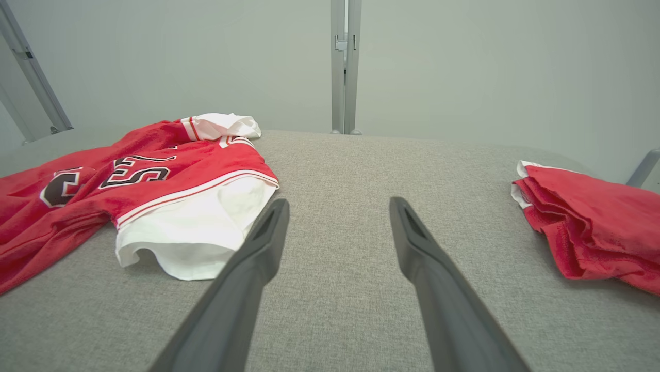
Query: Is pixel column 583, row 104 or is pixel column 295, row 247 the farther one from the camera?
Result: Pixel column 583, row 104
